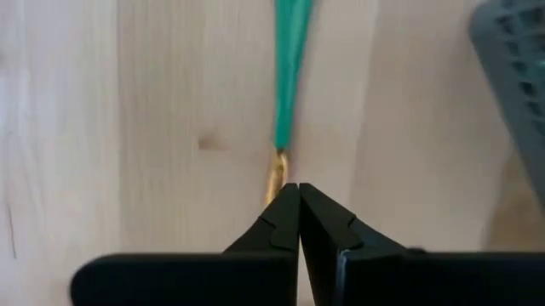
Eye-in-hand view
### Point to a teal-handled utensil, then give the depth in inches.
(292,69), 6.1 inches

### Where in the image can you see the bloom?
No bloom in view

